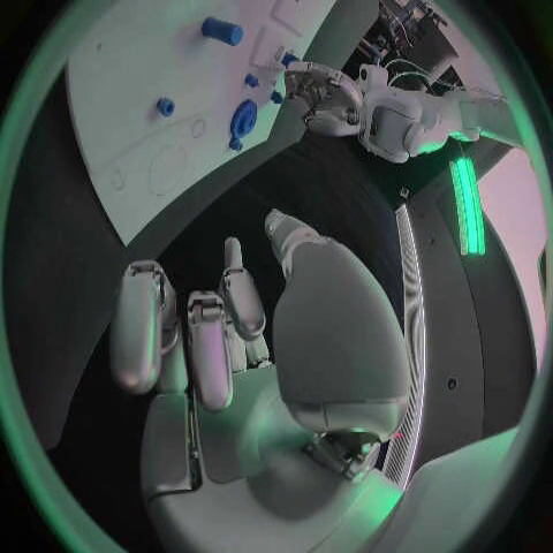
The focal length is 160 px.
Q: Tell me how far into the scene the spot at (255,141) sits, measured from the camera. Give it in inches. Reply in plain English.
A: The camera is separated from the spot at (255,141) by 12.9 inches.
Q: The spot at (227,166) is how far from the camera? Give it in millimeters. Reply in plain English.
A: From the viewpoint of this photo, the spot at (227,166) is 313 millimeters away.
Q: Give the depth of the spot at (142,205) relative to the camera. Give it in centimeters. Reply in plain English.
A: The spot at (142,205) lies at roughly 15.4 centimeters from the camera.
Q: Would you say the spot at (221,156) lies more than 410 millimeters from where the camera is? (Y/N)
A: N
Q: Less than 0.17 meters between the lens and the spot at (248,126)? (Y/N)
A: N
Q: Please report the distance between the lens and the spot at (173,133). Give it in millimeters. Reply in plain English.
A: From the lens, the spot at (173,133) is about 130 millimeters away.
